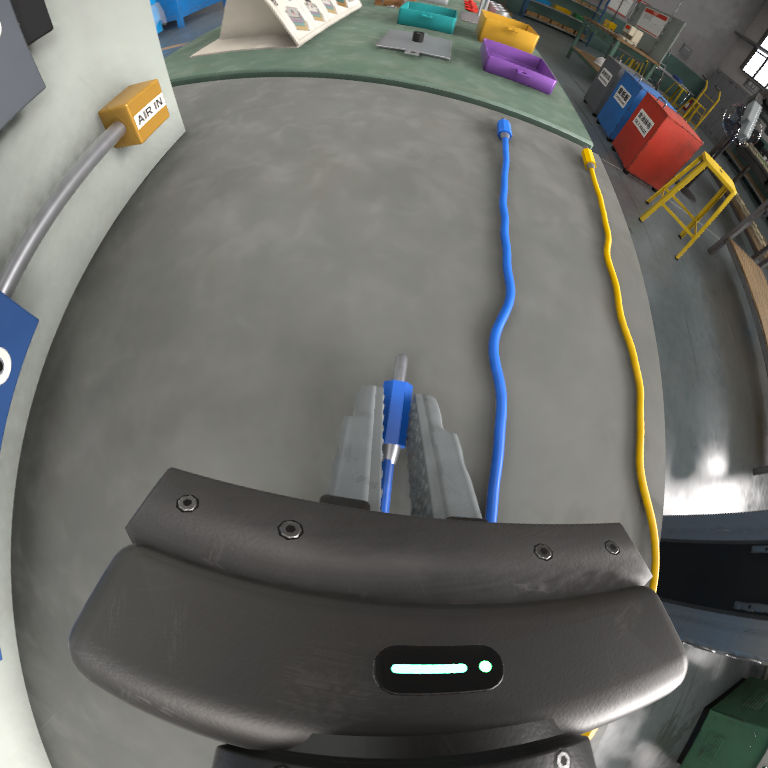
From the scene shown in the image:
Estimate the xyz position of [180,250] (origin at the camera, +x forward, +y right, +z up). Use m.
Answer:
(0.184, -0.135, 0.089)

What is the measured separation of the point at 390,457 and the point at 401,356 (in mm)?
47

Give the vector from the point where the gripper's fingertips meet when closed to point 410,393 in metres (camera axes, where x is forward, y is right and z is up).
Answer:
(-0.001, 0.007, 0.007)

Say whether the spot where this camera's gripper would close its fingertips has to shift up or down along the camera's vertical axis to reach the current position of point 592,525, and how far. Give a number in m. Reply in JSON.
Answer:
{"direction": "down", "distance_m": 0.023}

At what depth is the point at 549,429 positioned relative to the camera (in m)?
0.177

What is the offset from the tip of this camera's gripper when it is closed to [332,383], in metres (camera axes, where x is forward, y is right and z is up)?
(0.019, -0.031, 0.012)

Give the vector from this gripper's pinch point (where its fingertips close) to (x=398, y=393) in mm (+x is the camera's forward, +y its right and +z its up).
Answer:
(-4, 1, 7)

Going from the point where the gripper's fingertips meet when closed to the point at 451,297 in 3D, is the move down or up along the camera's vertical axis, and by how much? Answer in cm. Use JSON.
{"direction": "up", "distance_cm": 6.3}

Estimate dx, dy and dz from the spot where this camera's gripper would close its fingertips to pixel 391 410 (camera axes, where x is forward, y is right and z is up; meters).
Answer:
(-0.007, -0.002, 0.000)

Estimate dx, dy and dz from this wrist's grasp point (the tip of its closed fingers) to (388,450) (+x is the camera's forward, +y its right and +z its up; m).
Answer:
(-0.010, -0.003, -0.017)

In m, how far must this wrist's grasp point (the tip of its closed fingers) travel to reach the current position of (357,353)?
0.041

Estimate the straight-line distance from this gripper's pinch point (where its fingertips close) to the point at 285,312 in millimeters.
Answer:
83

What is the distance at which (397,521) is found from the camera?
62 millimetres

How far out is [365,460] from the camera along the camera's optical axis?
97 mm

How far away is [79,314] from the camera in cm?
16.3

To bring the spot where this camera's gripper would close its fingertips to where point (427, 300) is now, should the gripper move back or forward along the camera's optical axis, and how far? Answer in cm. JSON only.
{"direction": "forward", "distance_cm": 3.9}

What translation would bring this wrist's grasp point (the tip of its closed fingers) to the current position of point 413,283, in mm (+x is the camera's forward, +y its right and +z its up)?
(42, 13, 71)

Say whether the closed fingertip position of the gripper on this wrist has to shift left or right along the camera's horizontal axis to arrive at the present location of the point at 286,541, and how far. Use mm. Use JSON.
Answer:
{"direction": "left", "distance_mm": 22}
